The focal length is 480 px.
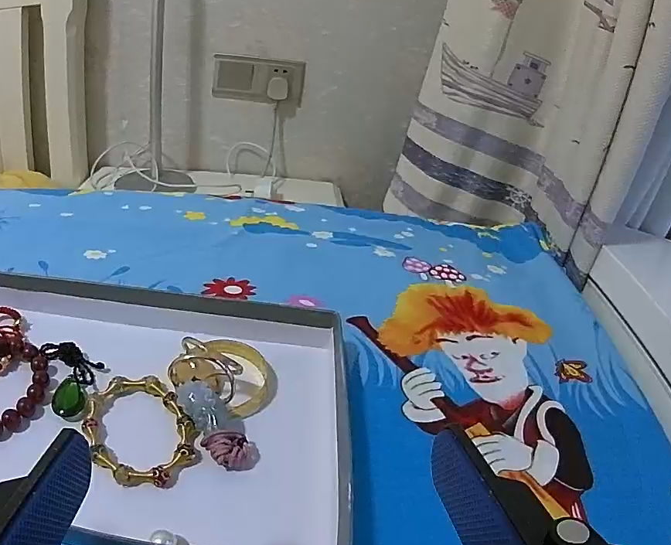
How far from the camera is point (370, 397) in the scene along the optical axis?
299mm

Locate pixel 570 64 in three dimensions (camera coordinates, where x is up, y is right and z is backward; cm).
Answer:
(27.1, 31.3, -52.7)

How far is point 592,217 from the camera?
0.438 m

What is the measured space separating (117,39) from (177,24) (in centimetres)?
12.5

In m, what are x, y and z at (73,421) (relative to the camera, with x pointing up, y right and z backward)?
(-0.083, -0.145, -0.229)

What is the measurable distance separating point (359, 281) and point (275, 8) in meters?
0.654

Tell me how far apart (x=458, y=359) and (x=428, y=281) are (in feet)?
0.335

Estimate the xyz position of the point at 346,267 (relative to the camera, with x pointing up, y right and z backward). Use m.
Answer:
(0.004, 0.010, -0.424)

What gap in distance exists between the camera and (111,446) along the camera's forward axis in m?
0.223

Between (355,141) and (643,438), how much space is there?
792 millimetres

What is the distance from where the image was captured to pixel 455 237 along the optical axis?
525 mm

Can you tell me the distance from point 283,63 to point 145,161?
1.122 feet

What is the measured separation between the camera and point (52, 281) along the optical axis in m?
0.287

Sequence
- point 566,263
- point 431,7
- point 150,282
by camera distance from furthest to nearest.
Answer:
1. point 431,7
2. point 566,263
3. point 150,282

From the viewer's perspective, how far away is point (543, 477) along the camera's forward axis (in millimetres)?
262

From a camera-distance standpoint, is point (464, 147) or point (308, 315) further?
point (464, 147)

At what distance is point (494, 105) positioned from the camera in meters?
0.611

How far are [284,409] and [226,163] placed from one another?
2.538 ft

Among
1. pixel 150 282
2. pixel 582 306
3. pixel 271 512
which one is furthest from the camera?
pixel 582 306

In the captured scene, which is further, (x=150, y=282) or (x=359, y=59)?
(x=359, y=59)

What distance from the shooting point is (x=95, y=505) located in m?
0.191

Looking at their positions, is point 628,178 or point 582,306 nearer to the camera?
point 628,178

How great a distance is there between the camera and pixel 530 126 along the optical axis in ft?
2.029
